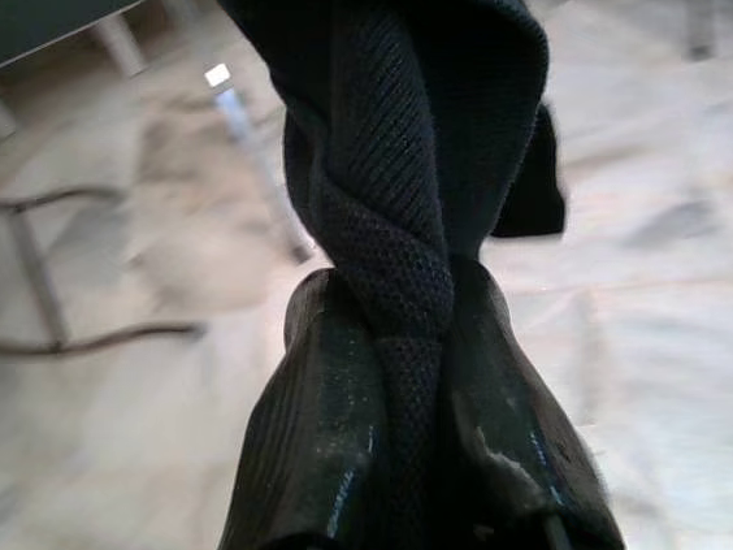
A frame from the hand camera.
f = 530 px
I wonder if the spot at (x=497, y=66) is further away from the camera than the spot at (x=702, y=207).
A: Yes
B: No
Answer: B
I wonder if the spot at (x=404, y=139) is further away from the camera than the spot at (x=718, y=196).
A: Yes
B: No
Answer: B
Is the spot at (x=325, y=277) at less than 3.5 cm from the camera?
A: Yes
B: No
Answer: B
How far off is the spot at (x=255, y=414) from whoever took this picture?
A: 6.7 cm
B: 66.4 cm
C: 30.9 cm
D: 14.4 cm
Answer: A
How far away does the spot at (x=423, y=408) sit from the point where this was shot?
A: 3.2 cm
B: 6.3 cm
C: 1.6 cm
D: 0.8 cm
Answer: B
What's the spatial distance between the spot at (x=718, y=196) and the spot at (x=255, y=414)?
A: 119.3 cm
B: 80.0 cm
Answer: A
